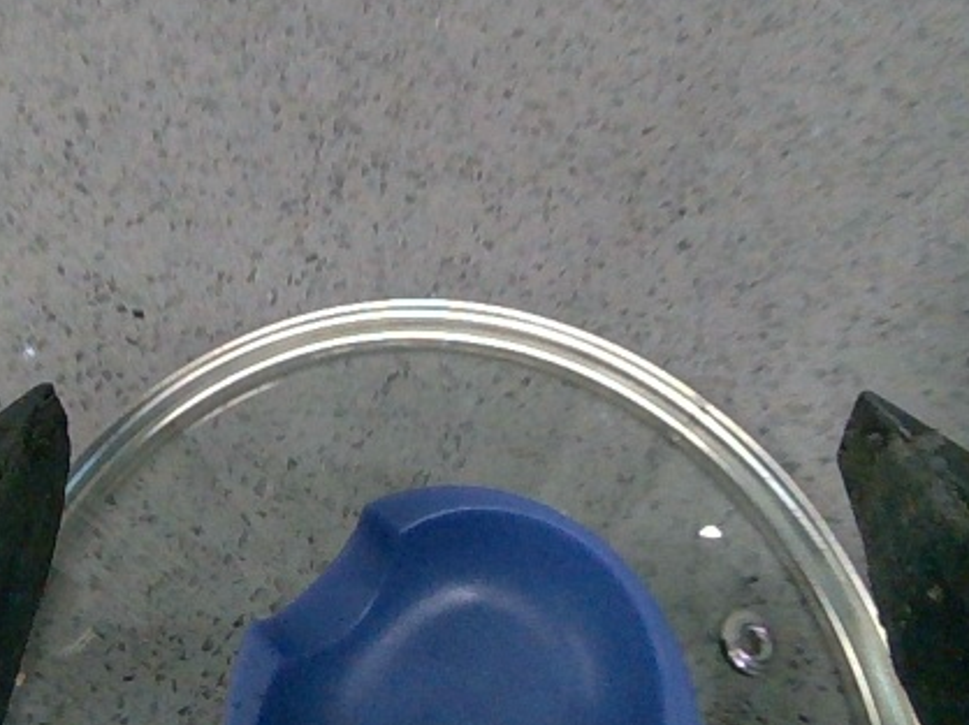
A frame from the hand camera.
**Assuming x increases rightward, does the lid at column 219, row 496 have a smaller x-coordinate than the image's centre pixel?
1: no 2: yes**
2: yes

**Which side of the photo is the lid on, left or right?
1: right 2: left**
2: left

